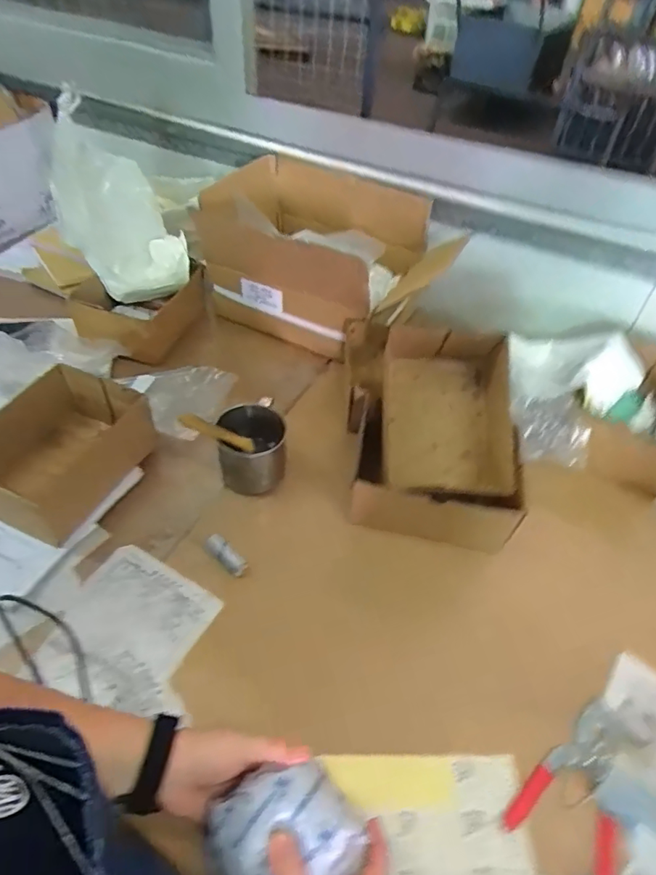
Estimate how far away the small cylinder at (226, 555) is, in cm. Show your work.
Opposite edges: (208, 537), (243, 574)
Actual size ≈ 6.1 cm
Apparent size = √((243 − 208)² + (574 − 537)²) = 51 px
Focal length ≈ 520 px
Depth = focal length × actual size / apparent size = 520 × 6.1 / 51 = 62.2 cm
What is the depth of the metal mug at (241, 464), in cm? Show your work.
Opposite edges: (251, 404), (251, 496)
Actual size ≈ 12.3 cm
Apparent size = 496 − 404 = 92 px
Depth = focal length × actual size / apparent size = 520 × 12.3 / 92 = 69.5 cm
